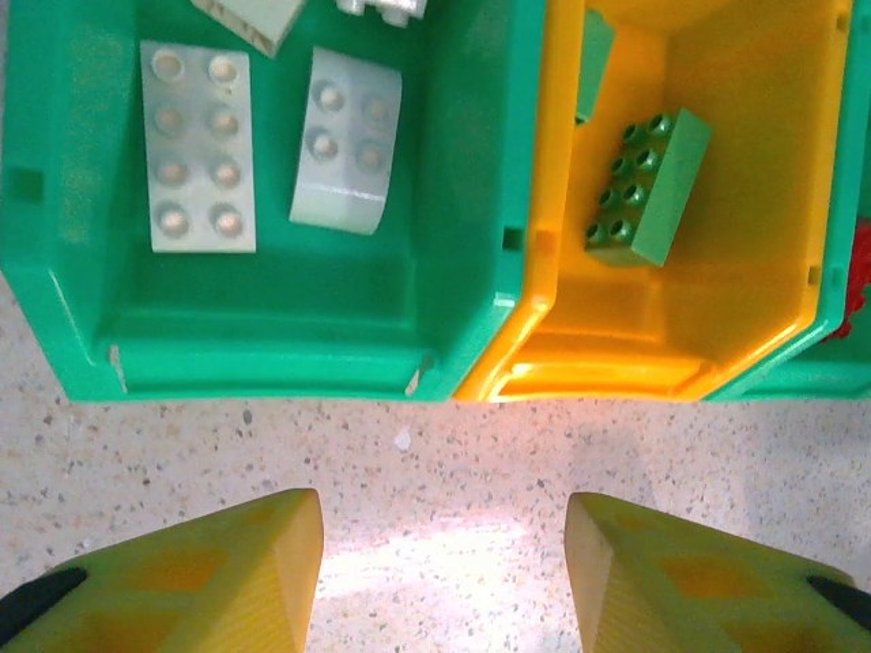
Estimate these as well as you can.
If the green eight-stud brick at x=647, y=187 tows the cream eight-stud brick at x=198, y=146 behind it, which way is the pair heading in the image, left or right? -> right
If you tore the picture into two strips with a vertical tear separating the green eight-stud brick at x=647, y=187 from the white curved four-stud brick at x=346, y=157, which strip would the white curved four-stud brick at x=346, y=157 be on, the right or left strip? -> left
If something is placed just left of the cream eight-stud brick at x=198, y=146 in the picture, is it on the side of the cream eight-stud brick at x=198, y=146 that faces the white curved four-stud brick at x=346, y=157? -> no
